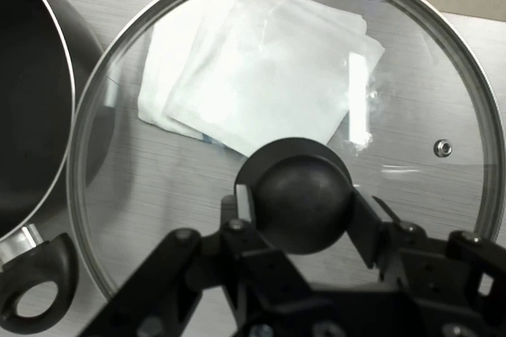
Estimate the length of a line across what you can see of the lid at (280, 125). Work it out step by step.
Real size ≈ 23.6 cm
Opposite edges: (69, 158), (492, 94)
Apparent size = √((492 − 69)² + (158 − 94)²) = 428 px
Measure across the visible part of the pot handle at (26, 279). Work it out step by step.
Real size ≈ 5.7 cm
Opposite edges: (0, 272), (75, 292)
Apparent size = √((75 − 0)² + (292 − 272)²) = 78 px
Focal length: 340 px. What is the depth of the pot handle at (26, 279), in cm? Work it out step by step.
Depth = focal length × real size ÷ apparent size = 340 × 5.7 ÷ 78 = 24.8 cm
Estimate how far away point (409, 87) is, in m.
0.31
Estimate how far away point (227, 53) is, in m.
0.31
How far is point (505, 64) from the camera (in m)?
0.30
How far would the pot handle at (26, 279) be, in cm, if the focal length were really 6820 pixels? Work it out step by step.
Depth = focal length × real size ÷ apparent size = 6820 × 5.7 ÷ 78 = 498.4 cm
